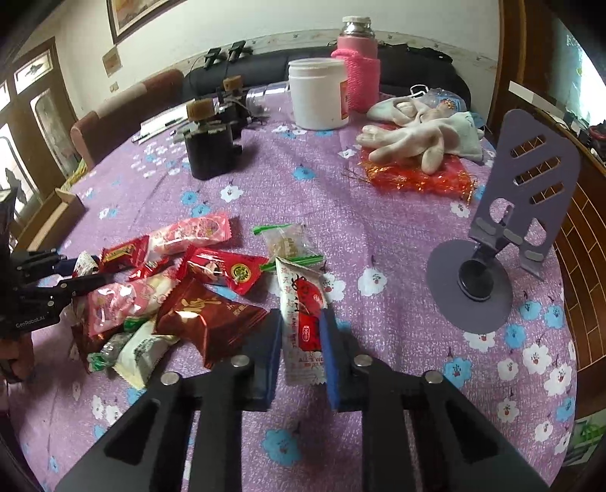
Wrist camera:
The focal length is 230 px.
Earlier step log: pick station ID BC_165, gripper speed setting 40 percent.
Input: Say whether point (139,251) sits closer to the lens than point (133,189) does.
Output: Yes.
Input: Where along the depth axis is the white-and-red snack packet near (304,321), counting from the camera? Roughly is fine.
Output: 118 mm.
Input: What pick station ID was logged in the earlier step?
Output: The pick station ID logged earlier was BC_165.
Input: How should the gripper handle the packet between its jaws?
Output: Close the jaws gently on the packet so the wrapper doesn't tear and its contents aren't crushed.
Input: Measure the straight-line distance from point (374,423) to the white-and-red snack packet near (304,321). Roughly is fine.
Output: 73 mm.
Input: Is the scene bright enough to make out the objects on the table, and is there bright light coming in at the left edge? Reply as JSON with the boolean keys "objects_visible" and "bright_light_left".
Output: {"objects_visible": true, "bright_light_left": true}
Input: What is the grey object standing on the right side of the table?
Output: a phone or tablet stand
